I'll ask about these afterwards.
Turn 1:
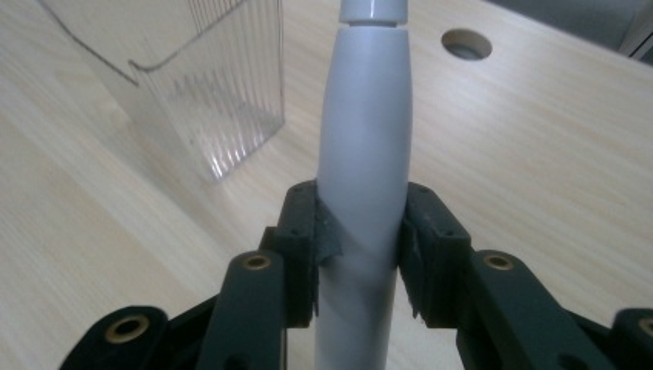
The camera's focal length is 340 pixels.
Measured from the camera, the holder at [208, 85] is 0.177 metres away.
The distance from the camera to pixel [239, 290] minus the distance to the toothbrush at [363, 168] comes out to -0.023 metres.
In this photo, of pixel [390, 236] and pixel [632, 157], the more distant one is pixel [632, 157].
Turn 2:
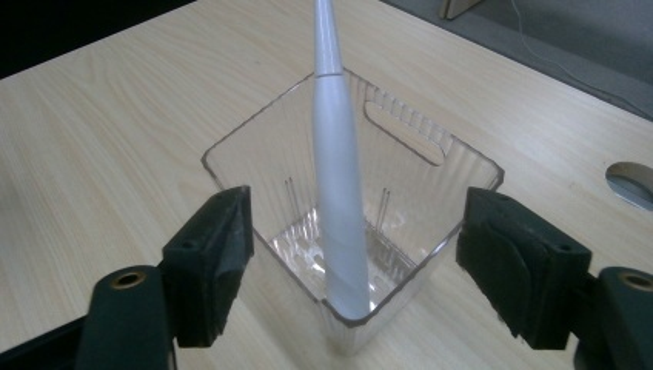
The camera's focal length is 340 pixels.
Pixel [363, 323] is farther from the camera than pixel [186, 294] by 0.049 metres.
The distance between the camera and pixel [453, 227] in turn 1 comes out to 0.076 metres.
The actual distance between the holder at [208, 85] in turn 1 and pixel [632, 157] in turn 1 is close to 0.310 metres.
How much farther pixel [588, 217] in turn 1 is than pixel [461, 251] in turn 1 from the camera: 0.158 metres.
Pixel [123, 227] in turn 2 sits 0.262 metres from the camera.
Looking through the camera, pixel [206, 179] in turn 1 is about 0.239 metres away.
